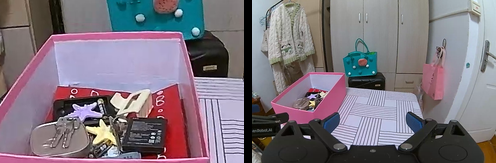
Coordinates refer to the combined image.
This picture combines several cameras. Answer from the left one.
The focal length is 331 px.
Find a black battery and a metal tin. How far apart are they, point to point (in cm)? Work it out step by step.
Black battery: at (144, 135), depth ≈ 39.4 cm
Metal tin: at (61, 145), depth ≈ 38.9 cm
Difference in the image plane ≈ 10.0 cm
Depth difference = 39.4 - 38.9 = 0.5 cm
Straight-line distance = √(difference in the image plane² + depth difference²) = √(10.0² + 0.5²) = 10.0 cm
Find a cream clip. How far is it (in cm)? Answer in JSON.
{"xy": [133, 100], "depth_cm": 47.2}
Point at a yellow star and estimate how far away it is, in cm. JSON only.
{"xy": [104, 133], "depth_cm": 41.2}
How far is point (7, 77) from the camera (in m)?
1.461
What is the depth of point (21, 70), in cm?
143.4
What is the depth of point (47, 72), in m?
0.481
